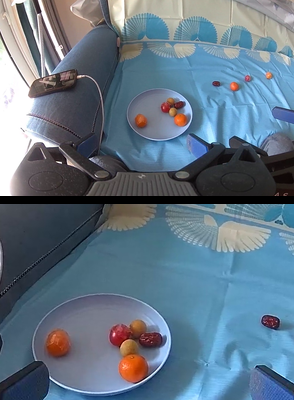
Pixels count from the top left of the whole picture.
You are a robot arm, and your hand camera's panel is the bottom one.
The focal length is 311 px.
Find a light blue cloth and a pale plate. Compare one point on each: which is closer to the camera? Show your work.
Light blue cloth: pixel (235, 305), depth ≈ 54.2 cm
Pale plate: pixel (78, 380), depth ≈ 39.8 cm
Depths: 39.8 < 54.2
Closer: pale plate
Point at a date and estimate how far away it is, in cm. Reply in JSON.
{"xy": [270, 322], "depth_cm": 48.8}
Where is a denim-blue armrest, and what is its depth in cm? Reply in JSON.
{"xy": [37, 214], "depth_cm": 56.2}
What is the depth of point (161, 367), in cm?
42.9
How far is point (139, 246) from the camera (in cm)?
69.7
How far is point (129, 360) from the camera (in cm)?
39.8
